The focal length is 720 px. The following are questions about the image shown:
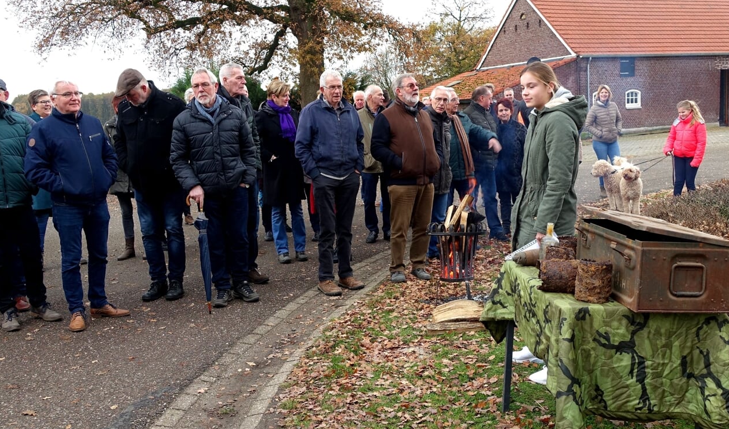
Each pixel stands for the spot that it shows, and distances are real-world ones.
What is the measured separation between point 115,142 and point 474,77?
98.5 feet

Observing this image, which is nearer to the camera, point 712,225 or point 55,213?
point 712,225

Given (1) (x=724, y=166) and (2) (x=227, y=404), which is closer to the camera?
(2) (x=227, y=404)

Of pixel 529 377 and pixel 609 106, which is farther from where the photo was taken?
pixel 609 106

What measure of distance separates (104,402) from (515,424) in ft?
9.39

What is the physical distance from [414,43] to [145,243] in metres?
18.8

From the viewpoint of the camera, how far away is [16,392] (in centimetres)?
544

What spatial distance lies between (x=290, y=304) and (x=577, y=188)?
8.82 meters

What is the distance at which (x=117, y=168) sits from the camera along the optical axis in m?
7.57

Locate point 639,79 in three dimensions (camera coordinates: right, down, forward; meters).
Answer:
(12.93, -6.35, 33.00)

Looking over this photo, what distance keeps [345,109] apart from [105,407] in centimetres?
385

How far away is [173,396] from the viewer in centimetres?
528

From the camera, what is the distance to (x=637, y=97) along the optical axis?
1301 inches

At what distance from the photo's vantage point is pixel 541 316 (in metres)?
3.67

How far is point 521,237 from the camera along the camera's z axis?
5053 mm

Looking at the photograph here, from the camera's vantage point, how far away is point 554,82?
15.4 ft

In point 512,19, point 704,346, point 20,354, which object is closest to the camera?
point 704,346

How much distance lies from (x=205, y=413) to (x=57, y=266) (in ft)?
19.0

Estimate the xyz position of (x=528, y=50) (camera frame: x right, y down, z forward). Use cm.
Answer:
(843, -841, 3637)

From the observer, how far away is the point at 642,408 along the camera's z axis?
11.2ft

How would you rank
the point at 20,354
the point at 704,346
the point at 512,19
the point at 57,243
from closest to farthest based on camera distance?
the point at 704,346, the point at 20,354, the point at 57,243, the point at 512,19

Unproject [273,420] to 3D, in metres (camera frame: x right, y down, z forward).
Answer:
(-0.59, 1.35, 4.83)

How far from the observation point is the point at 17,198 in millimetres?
6845
